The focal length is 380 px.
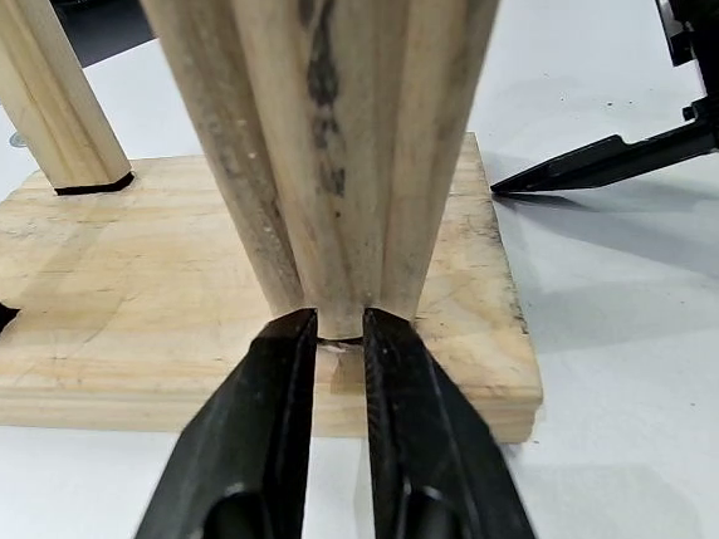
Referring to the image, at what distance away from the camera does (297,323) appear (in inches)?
3.29

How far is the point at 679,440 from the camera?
0.376 feet

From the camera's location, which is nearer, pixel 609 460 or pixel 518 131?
pixel 609 460

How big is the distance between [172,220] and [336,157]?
13.3 centimetres

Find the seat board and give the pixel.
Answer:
[135,268]

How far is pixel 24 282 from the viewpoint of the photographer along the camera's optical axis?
15.4 cm

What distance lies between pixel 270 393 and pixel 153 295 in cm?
9.8

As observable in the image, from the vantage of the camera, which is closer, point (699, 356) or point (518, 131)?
point (699, 356)

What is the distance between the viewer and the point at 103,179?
0.651 feet

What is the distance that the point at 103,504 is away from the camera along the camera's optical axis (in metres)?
0.109

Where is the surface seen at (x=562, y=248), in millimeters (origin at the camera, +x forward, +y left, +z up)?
(178, -92, 9)

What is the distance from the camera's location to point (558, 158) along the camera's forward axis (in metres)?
0.191

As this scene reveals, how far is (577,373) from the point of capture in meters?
0.132

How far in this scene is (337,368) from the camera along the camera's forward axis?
11.3 centimetres

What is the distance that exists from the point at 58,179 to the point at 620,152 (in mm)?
272

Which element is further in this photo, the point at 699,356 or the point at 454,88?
the point at 699,356

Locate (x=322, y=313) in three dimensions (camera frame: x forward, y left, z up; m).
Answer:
(0.105, 0.010, -0.012)

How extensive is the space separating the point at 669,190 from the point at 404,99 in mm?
199
